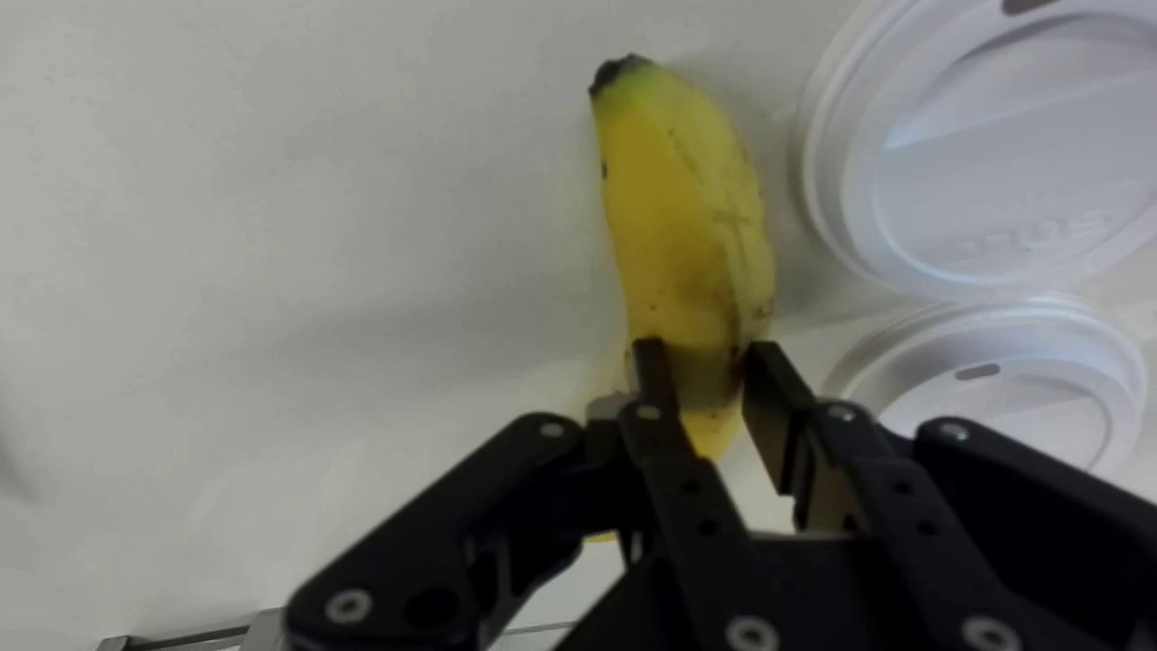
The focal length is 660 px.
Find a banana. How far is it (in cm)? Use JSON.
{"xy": [681, 183], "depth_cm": 14.4}
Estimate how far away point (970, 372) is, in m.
0.183
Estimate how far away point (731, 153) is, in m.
0.149
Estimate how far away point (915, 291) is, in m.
0.172
